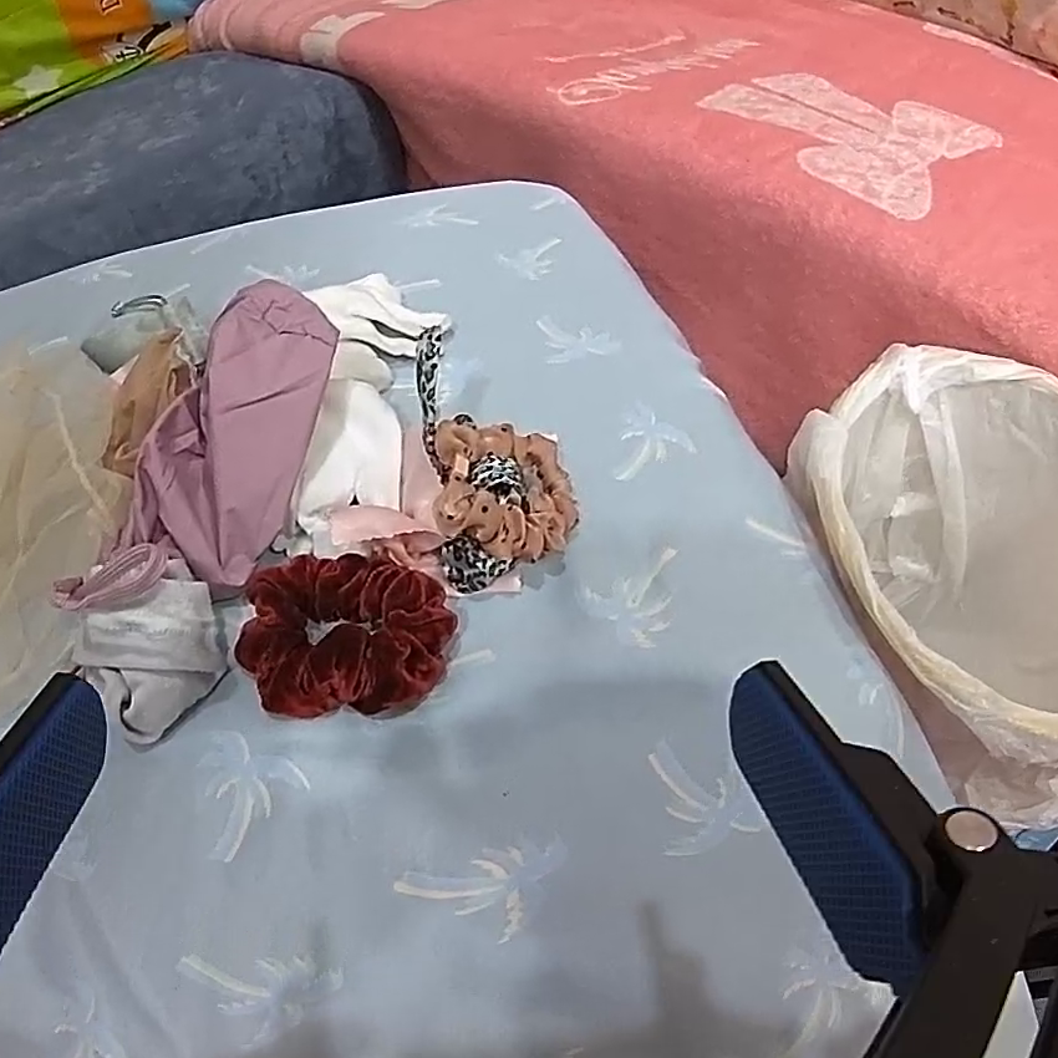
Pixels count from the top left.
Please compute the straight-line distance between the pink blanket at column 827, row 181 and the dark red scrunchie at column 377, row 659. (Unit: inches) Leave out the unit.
17.1

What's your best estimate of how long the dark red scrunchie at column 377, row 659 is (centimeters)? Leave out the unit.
8.6

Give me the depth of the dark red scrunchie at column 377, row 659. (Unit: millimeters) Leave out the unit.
273

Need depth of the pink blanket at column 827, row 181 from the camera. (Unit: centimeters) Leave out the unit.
45.1

